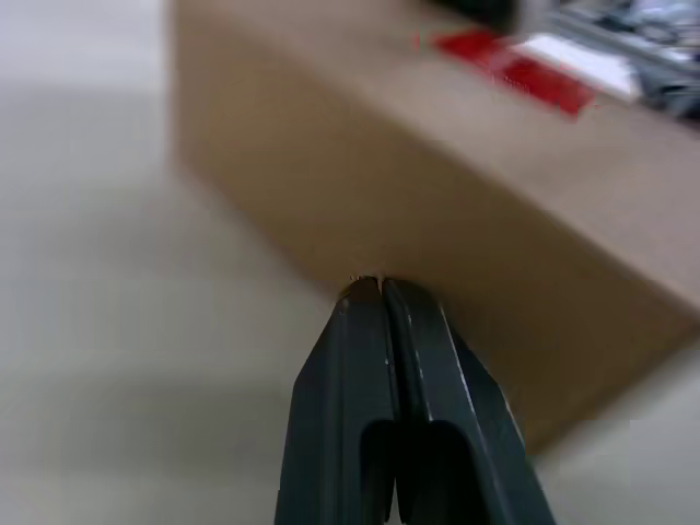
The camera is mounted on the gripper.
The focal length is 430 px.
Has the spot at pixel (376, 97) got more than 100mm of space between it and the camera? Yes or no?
No
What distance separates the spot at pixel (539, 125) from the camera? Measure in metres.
0.096
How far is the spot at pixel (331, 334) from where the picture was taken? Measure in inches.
2.8
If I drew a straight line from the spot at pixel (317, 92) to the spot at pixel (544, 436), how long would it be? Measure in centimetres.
8.2
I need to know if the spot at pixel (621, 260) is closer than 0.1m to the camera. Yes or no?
Yes
